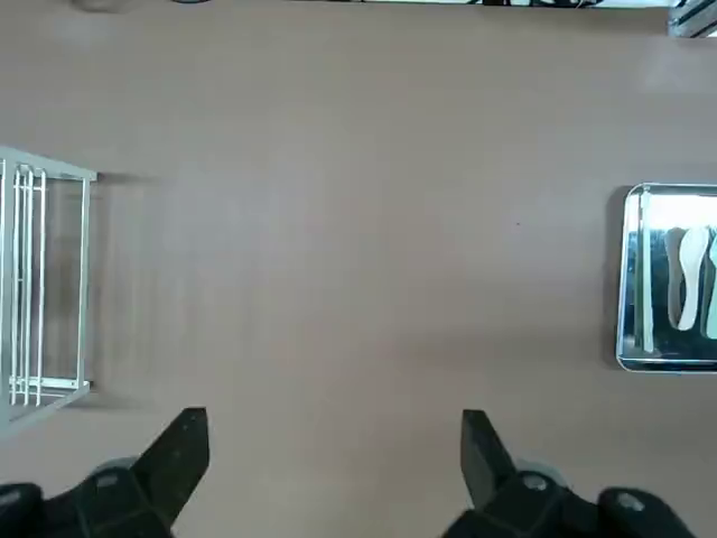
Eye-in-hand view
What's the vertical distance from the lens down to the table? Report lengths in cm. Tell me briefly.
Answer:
The camera is 61.6 cm above the table.
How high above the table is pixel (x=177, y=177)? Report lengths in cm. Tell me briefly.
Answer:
Pixel (x=177, y=177) is 0.0 cm above the table.
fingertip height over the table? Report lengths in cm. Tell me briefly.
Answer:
The tool tip's height over the table is 46.3 cm.
